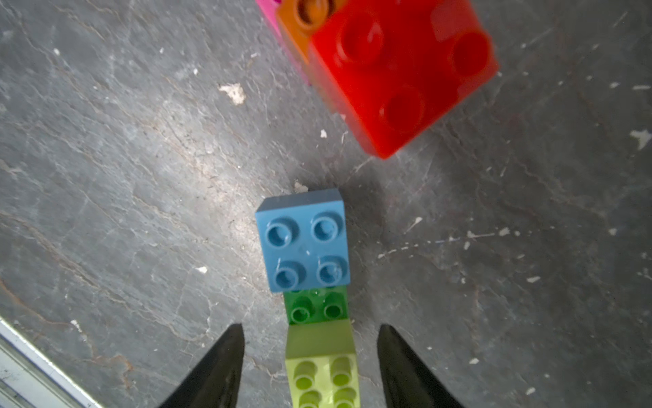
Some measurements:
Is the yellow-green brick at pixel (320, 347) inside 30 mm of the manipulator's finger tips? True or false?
true
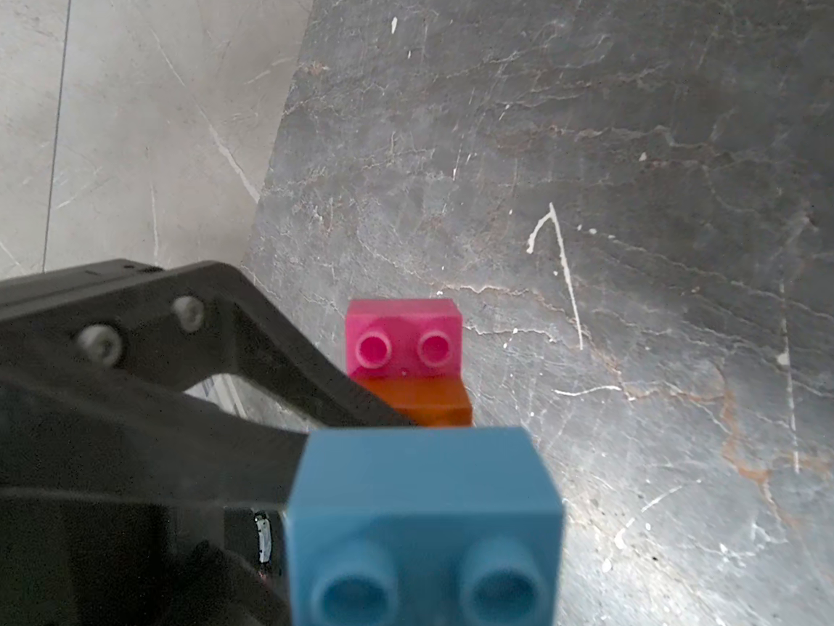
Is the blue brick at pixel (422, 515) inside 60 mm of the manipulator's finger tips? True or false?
true
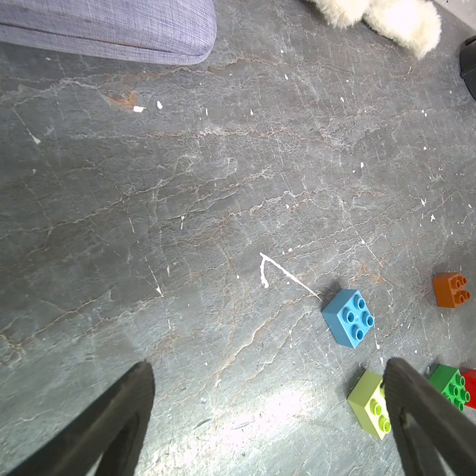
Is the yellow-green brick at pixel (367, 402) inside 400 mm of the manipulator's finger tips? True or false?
true
